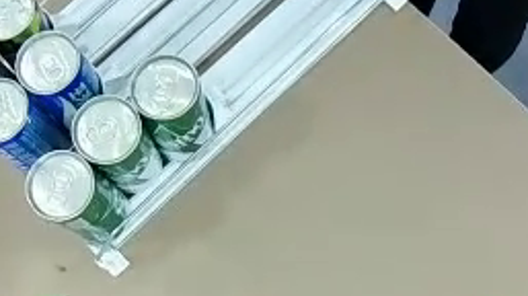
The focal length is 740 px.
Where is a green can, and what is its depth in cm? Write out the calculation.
Position in the image: (169, 97)
Opposite edges: (144, 119), (201, 90)
Apparent span = sqrt((201 - 144)^2 + (119 - 90)^2) = 64 px
Real span: about 4.6 cm
Distance = focal length * real span / apparent span = 740 * 4.6 / 64 = 53.2 cm
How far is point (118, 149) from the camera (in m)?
0.525
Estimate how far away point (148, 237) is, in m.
0.645
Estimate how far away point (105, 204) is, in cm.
56.0
